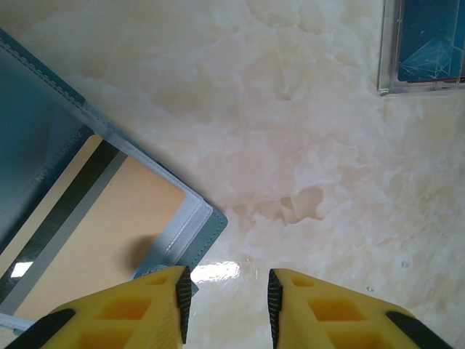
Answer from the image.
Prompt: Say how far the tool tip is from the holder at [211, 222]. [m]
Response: 0.072 metres

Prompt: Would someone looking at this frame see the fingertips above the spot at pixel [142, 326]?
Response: yes

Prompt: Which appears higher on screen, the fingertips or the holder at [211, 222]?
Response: the holder at [211, 222]

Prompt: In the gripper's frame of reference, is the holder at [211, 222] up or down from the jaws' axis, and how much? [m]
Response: down by 0.024 metres

